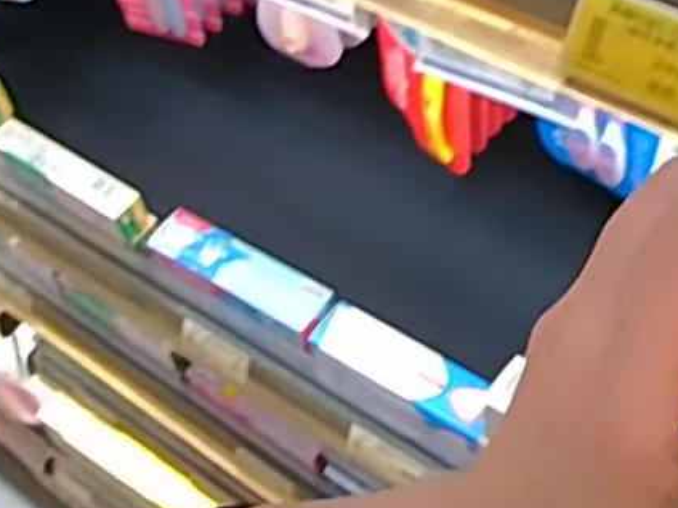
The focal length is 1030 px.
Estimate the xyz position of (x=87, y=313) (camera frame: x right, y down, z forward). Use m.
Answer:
(-0.250, 0.059, 1.016)

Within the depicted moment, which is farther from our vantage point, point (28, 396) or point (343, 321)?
point (28, 396)

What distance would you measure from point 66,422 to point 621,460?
3.994 ft

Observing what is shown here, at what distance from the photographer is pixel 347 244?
3.334ft

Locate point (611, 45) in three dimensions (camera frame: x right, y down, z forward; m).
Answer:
(0.087, -0.067, 0.330)

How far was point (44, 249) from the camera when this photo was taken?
0.975 m

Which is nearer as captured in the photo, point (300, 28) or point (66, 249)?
point (300, 28)

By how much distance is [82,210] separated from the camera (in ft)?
2.680

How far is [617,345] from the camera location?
20.7cm

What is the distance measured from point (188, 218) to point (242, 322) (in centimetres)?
9.3

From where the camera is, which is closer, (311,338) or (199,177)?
(311,338)

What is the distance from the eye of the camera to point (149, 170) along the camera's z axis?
0.987m

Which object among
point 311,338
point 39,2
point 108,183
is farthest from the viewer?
point 39,2

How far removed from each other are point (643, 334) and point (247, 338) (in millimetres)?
576

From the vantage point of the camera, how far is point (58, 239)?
92.8 centimetres

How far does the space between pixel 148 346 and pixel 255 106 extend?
24.8 cm

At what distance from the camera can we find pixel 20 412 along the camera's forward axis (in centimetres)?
143.2

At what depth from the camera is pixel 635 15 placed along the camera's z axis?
320 mm

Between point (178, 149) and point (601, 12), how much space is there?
698mm

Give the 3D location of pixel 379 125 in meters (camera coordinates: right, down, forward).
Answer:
(0.038, -0.121, 0.968)

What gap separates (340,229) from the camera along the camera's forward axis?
1.013 m

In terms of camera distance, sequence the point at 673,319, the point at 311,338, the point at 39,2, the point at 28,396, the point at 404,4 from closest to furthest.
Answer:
1. the point at 673,319
2. the point at 404,4
3. the point at 311,338
4. the point at 39,2
5. the point at 28,396

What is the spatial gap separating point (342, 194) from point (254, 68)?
15.1cm
